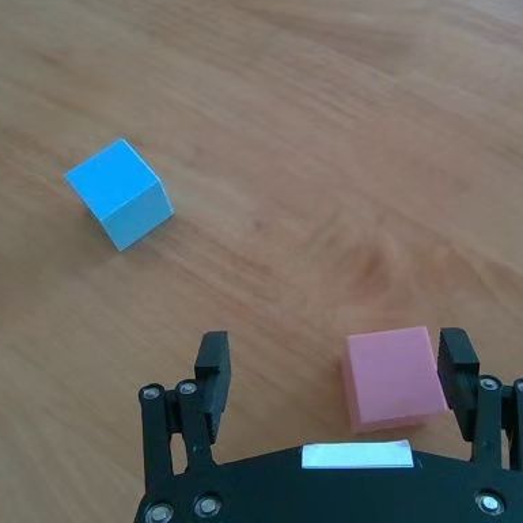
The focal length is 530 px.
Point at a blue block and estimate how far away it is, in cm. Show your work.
Pixel: (118, 186)
Edge pixels: (95, 156), (151, 230)
Span in pixels = sqrt((151 - 95)^2 + (230 - 156)^2) = 93 px
True span ≈ 4.0 cm
Distance from the camera = focal length * true span / span in pixels = 530 * 4.0 / 93 = 22.8 cm
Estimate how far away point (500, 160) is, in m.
0.269
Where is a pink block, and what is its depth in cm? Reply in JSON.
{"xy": [390, 366], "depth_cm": 18.7}
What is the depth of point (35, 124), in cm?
27.7
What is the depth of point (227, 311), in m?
0.228
